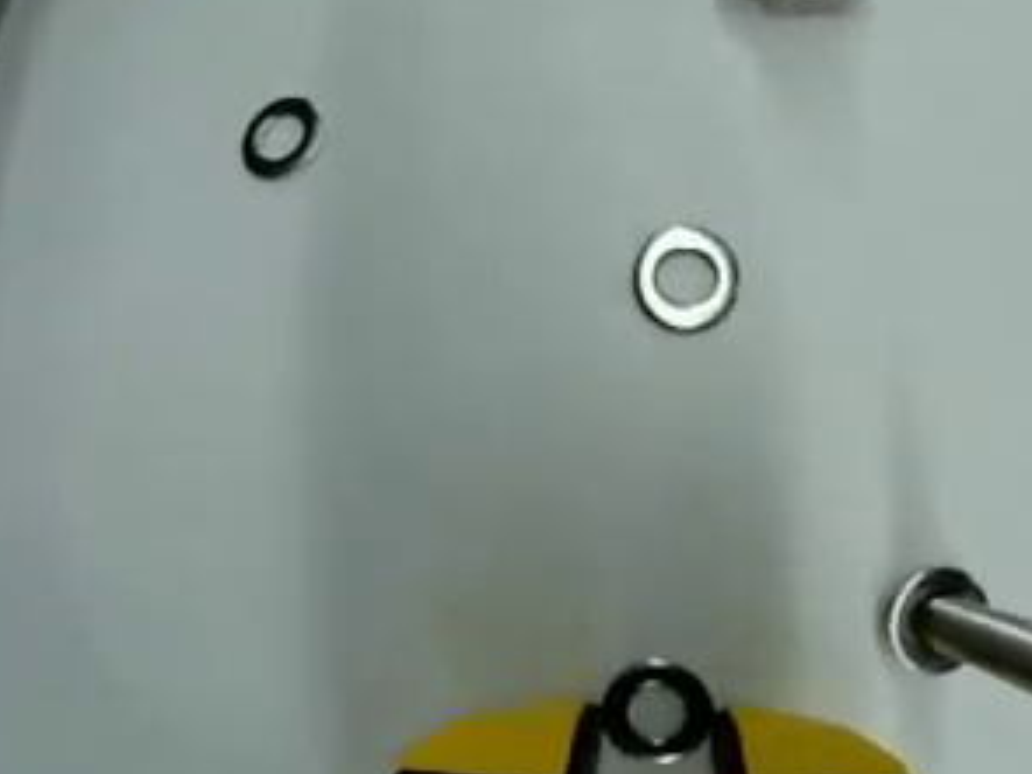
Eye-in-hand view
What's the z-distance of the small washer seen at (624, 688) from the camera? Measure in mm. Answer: 121
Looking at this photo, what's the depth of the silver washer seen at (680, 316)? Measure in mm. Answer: 130
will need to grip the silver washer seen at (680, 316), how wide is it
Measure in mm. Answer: 19
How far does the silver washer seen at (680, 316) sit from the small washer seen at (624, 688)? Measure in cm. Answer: 6.5
